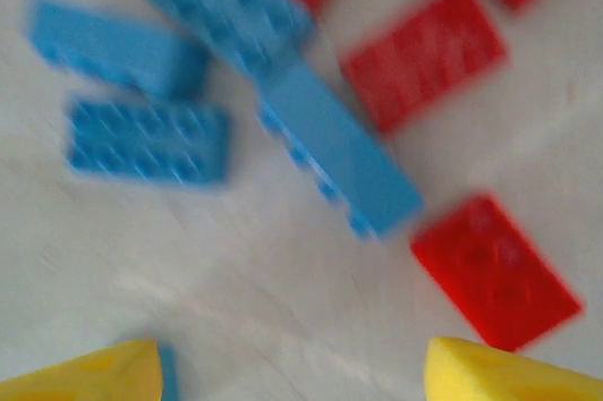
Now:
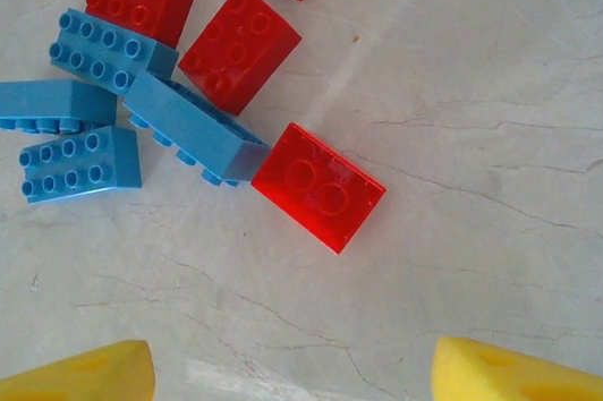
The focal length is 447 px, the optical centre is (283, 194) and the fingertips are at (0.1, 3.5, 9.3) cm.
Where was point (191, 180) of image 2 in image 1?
[301, 197]
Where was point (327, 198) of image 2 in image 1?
[502, 292]
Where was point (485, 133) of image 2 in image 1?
out of view
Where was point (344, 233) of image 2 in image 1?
[515, 339]
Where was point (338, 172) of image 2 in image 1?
[524, 266]
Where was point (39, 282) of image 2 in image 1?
[54, 258]
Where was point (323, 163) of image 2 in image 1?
[510, 251]
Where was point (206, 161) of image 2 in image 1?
[361, 206]
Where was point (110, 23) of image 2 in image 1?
out of view
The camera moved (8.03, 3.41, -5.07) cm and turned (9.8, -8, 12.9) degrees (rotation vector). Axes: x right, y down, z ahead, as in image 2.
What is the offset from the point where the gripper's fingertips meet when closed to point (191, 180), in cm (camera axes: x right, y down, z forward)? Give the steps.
Match in image 1: (301, 197)
Lens distortion: small
Without the rotation = (301, 197) rotated by (-9.8, 8, -12.9) degrees = (374, 263)
Parallax in x = 374 - 191 = 183 px
Pixels from centre = 374 - 283 = 91 px
Depth = (focal length * move right - pixels from centre * move ahead) / parallax = (447 * 8.03 - 91 * (-5.07)) / 183 = (3589.41 - (-461.37)) / 183 = 4050.78 / 183 = 22.1 cm
Right of the camera = (x - centre x) * depth / focal length = (191 - 283) * 22.1 / 447 = -4.5 cm
Down from the camera = (y - centre y) * depth / focal length = (180 - 194) * 22.1 / 447 = -0.7 cm
From the fingertips = (right, down, depth) - fingertips = (-4.5, -0.7, 22.1) - (0.1, 3.5, 9.3) = (-4.6, -4.2, 12.8) cm
Between the fingers? no
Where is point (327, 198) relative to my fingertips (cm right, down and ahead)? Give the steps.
Match in image 1: (502, 292)
Lens distortion: small
Without the rotation = (502, 292) rotated by (-9.8, 8, -12.9) degrees = (627, 321)
Parallax in x = 627 - 327 = 300 px
Pixels from centre = 627 - 283 = 344 px
Depth = (focal length * move right - pixels from centre * move ahead) / parallax = (447 * 8.03 - 344 * (-5.07)) / 300 = (3589.41 - (-1744.08)) / 300 = 5333.49 / 300 = 17.8 cm
Right of the camera = (x - centre x) * depth / focal length = (327 - 283) * 17.8 / 447 = 1.8 cm
Down from the camera = (y - centre y) * depth / focal length = (198 - 194) * 17.8 / 447 = 0.2 cm
From the fingertips = (right, down, depth) - fingertips = (1.8, 0.2, 17.8) - (0.1, 3.5, 9.3) = (1.7, -3.3, 8.5) cm
Between the fingers? no
